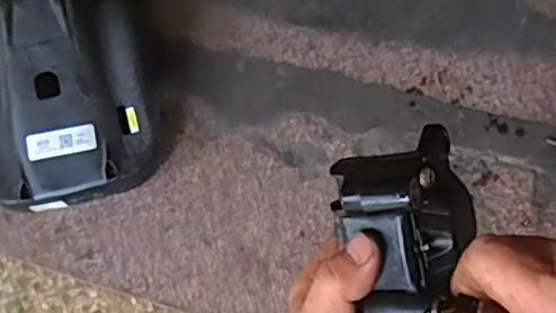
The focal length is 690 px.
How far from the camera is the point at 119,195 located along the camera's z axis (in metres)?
1.541

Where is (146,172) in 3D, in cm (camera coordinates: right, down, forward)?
(-28.7, 3.6, 153.4)

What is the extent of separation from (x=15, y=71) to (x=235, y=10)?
1.810 feet

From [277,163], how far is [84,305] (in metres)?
0.499

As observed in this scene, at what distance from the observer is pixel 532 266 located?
28.9cm

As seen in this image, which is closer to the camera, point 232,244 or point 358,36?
point 232,244

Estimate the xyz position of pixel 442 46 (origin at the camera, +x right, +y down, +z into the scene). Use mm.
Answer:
(394, -261, 1637)

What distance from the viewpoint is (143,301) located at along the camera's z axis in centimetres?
142.6

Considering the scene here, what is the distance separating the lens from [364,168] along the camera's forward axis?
1.096 ft

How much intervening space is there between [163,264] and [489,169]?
72.0 centimetres

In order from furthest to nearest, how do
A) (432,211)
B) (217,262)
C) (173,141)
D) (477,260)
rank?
1. (173,141)
2. (217,262)
3. (432,211)
4. (477,260)

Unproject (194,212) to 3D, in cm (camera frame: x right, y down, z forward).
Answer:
(-17.9, 12.0, 150.1)

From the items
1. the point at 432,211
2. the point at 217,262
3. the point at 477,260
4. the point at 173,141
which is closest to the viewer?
the point at 477,260

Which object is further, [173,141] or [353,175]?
[173,141]

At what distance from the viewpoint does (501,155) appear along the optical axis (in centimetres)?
147.5

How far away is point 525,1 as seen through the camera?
167.1 centimetres

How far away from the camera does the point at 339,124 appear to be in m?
1.566

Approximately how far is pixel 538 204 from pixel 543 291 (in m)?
1.218

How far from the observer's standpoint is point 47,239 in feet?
4.988

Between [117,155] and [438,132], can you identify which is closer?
[438,132]

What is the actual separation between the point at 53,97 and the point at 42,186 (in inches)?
7.56

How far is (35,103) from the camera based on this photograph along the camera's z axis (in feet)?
4.981

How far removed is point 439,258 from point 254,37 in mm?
1424
